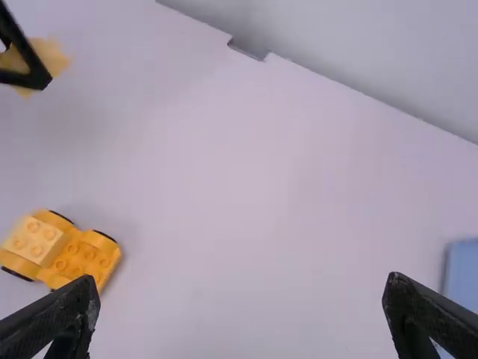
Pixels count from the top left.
- If we only count the gripper's forward direction, how far is the light yellow block at <33, 239> from the fingertips? (in meters)
- about 0.13 m
- In which lateral direction, left or right, does the light yellow block at <33, 239> sit relative to the gripper?
- left
- Left or right of the claw is the yellow vehicle?
- left
- Forward gap along the approach axis between gripper tips and the yellow vehicle? (in meters)
- about 0.12 m
